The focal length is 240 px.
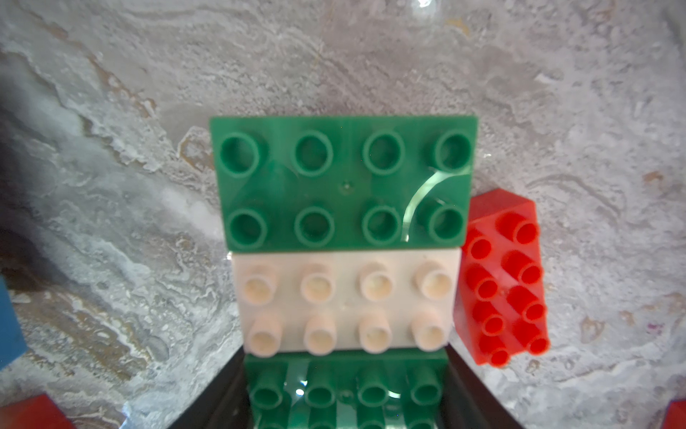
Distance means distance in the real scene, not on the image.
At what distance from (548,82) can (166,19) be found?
13.9 centimetres

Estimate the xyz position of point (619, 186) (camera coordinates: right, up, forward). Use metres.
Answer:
(0.120, 0.009, 0.104)

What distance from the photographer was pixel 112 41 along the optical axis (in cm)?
8.3

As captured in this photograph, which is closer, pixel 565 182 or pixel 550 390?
pixel 565 182

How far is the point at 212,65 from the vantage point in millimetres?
86

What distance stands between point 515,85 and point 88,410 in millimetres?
250

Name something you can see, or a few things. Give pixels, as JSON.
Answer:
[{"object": "green-and-white strip", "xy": [343, 238]}]

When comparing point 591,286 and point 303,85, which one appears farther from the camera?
point 591,286

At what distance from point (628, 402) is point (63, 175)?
30.7cm

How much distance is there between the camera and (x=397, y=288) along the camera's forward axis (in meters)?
0.068

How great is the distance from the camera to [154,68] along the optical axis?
85 millimetres

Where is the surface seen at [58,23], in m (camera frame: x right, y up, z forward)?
(-0.096, 0.058, 0.081)

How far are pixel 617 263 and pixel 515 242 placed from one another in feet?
0.262

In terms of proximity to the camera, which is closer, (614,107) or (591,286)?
(614,107)

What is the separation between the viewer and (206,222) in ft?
0.334

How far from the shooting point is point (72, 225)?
10.0cm

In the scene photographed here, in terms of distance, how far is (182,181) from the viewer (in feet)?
0.317

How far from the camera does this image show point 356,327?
7.1 cm
